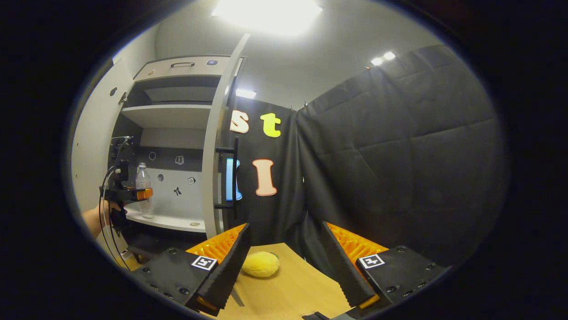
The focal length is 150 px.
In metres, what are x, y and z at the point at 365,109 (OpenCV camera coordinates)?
(0.439, -0.311, 0.660)

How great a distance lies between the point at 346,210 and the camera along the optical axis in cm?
75.2

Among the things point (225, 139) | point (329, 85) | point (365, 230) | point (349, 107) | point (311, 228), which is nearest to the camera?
point (225, 139)

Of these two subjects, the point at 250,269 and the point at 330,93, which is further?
the point at 330,93

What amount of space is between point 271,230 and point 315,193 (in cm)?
43.8

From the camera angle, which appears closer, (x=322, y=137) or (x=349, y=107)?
(x=349, y=107)

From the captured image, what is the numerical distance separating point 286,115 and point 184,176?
1.008m

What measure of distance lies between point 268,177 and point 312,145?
1.333 feet

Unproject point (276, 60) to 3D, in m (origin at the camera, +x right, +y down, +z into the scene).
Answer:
(-0.104, -1.527, 1.533)

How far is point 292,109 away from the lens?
4.254 feet

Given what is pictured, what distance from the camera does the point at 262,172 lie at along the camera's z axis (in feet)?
3.217

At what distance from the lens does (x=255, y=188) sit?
0.932 m

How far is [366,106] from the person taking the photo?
649 mm

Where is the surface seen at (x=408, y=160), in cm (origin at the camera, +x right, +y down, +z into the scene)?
(52.9, -0.5, 45.4)

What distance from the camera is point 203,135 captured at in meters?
0.612

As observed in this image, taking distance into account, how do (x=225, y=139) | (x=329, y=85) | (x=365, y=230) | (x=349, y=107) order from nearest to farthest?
(x=225, y=139), (x=365, y=230), (x=349, y=107), (x=329, y=85)

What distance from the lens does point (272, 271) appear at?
0.422 m

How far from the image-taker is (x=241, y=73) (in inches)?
17.14

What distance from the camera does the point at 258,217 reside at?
911 millimetres

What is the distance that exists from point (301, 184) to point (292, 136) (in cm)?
44.8

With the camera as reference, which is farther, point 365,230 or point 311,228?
point 311,228

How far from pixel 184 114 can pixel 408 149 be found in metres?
0.891

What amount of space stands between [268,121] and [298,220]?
0.906 meters
